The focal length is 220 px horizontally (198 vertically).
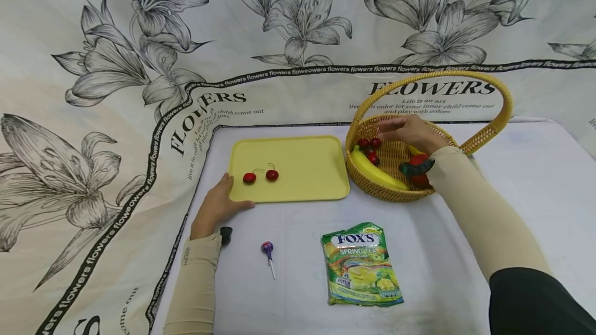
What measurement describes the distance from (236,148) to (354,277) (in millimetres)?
449

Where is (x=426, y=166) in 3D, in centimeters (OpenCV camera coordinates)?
(26.4, -0.1, 43.2)

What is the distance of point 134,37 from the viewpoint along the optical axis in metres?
0.375

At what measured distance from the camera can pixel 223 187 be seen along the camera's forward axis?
0.512m

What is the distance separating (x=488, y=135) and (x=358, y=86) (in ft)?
0.964

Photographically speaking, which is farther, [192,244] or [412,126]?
[412,126]

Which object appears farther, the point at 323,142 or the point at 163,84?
the point at 323,142

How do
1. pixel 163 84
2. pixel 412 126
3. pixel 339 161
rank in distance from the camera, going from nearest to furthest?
pixel 163 84, pixel 412 126, pixel 339 161

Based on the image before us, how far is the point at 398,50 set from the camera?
482mm

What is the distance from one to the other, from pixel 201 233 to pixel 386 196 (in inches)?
15.63

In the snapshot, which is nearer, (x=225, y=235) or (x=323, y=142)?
(x=225, y=235)

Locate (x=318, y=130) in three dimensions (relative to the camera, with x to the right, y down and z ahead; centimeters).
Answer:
(9.0, -12.4, 68.1)

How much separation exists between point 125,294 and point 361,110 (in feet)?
1.778

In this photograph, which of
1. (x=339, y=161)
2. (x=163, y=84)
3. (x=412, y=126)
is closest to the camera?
(x=163, y=84)

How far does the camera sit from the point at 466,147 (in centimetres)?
48.2

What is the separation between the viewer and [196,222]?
44.6 centimetres

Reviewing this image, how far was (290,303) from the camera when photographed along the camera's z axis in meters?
0.422

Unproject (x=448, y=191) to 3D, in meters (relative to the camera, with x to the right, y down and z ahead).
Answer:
(0.269, 0.044, 0.378)

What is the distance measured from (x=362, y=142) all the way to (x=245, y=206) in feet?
1.148

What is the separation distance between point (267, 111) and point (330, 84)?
187 mm

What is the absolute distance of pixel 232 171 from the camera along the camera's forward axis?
59.5 cm

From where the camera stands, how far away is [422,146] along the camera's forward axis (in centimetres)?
45.0

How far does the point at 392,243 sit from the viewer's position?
477 mm
